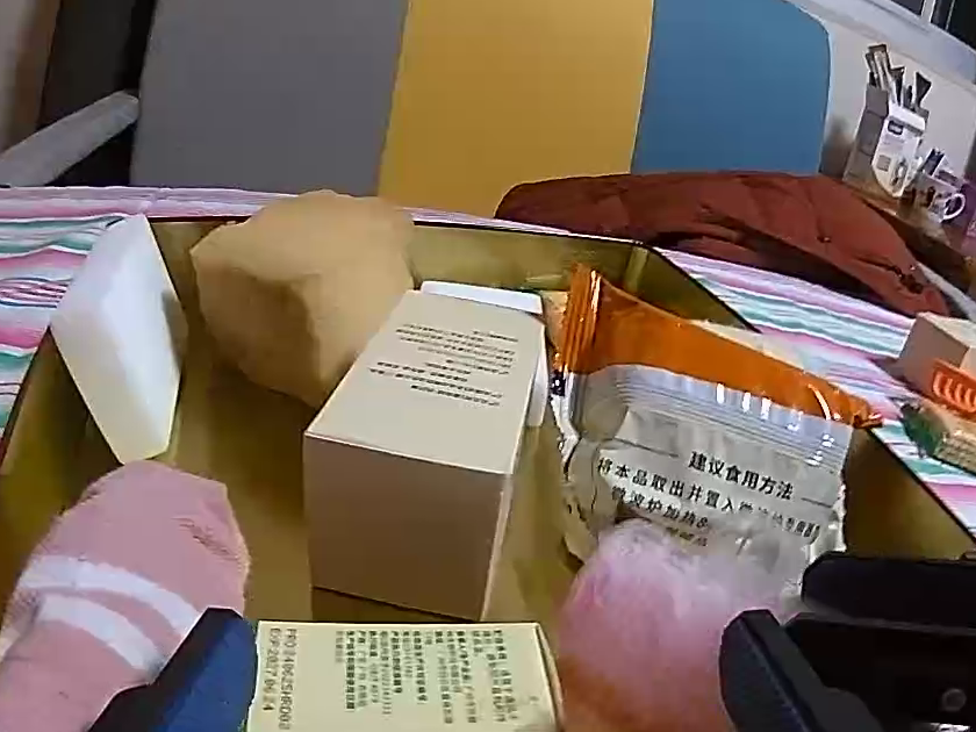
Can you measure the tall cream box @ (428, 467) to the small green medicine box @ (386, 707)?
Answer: around 5.7 centimeters
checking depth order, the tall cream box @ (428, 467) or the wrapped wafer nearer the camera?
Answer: the tall cream box
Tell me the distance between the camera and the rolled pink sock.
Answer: around 12.2 centimeters
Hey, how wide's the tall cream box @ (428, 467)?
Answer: around 5.0 centimeters
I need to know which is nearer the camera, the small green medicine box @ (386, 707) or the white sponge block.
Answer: the small green medicine box
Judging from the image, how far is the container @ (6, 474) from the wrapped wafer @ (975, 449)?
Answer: around 44.7 centimeters
